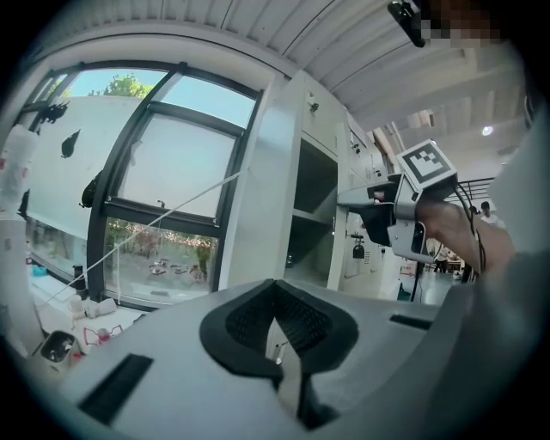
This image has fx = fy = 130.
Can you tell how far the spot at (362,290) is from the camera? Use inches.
20.6 inches

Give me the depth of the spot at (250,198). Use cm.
53.7 centimeters

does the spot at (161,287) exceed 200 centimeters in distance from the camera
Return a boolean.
false

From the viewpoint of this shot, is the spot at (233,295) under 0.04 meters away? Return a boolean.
false

